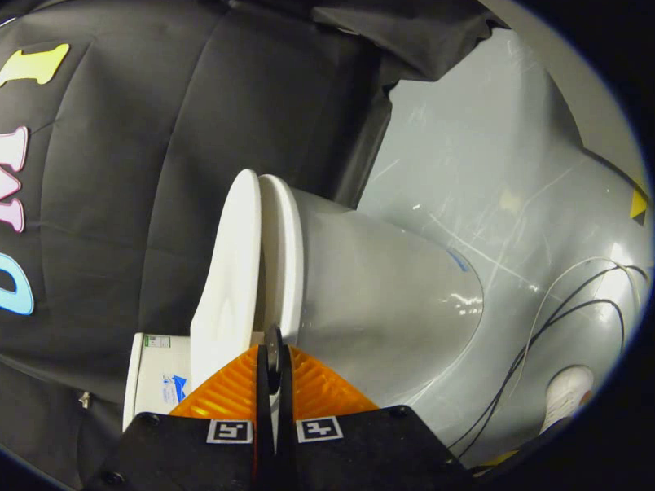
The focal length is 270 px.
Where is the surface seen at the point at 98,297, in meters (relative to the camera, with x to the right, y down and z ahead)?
(-0.703, 0.200, 0.598)

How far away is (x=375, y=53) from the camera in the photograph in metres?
0.656

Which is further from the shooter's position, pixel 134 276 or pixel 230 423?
pixel 134 276

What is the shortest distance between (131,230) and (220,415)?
715 millimetres

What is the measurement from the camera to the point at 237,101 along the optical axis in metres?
0.564

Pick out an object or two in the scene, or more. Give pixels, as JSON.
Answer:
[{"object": "smooth white plastic toilet lid", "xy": [230, 279]}]

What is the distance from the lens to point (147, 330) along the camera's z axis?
715 mm

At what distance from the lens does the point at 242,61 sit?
515 millimetres

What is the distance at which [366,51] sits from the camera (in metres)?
0.640

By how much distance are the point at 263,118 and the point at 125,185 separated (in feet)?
1.382

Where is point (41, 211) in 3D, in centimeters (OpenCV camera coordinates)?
(-79.2, -11.2, 41.8)

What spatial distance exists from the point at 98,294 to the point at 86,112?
2.085 ft

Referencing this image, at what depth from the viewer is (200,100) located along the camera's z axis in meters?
0.521

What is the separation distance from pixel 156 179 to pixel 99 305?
20.53 inches

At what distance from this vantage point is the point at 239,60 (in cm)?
51.1

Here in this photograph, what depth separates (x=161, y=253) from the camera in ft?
2.113

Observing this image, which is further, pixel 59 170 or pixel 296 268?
pixel 59 170

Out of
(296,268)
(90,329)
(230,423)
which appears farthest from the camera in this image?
(90,329)
